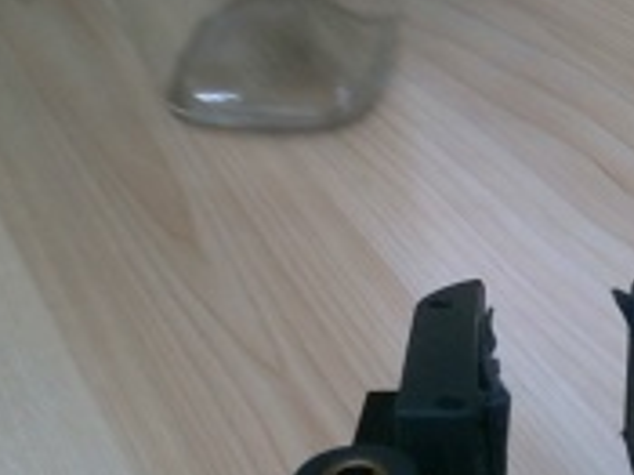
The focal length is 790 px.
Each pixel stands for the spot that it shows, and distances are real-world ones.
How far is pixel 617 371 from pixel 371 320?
0.203ft

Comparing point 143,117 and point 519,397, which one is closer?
point 519,397

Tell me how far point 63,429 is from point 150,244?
0.055 metres

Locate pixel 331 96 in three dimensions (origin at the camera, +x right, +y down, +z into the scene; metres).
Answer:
(0.006, -0.043, 0.248)

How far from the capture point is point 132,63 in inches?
11.09

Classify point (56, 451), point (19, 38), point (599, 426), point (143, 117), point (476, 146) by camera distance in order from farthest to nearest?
point (19, 38)
point (143, 117)
point (476, 146)
point (56, 451)
point (599, 426)

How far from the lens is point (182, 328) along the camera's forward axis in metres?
0.206

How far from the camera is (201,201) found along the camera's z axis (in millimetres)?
234

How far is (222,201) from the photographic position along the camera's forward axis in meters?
0.232

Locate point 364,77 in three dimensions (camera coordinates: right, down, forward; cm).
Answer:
(1.6, -5.0, 25.5)

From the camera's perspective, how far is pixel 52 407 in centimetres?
19.7

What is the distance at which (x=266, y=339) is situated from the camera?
0.200m

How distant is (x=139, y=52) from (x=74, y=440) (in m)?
0.123

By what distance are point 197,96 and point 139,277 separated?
65 mm

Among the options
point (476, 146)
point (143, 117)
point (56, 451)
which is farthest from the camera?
point (143, 117)

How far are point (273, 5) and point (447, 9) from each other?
8.0 centimetres

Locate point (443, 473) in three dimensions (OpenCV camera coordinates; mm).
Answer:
(12, 23, 74)

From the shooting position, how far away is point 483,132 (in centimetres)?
23.5

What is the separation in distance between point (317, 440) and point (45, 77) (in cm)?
16.6

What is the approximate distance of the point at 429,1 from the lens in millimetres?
283

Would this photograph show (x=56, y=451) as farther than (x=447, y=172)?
No

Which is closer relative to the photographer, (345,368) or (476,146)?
(345,368)

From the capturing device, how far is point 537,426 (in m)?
0.171
